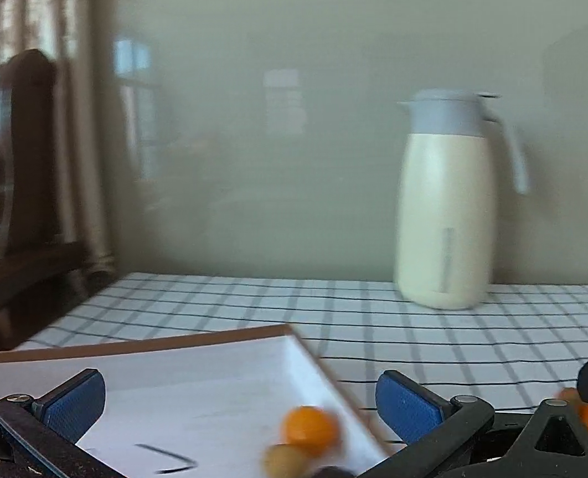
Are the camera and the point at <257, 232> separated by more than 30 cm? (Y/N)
Y
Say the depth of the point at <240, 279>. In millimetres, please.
Its depth is about 622 mm.
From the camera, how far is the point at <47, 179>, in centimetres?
59.0 cm.
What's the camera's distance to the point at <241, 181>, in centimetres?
Estimated at 64.0 cm.
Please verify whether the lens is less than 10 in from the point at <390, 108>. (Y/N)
N
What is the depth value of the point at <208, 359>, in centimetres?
About 33.0 cm.
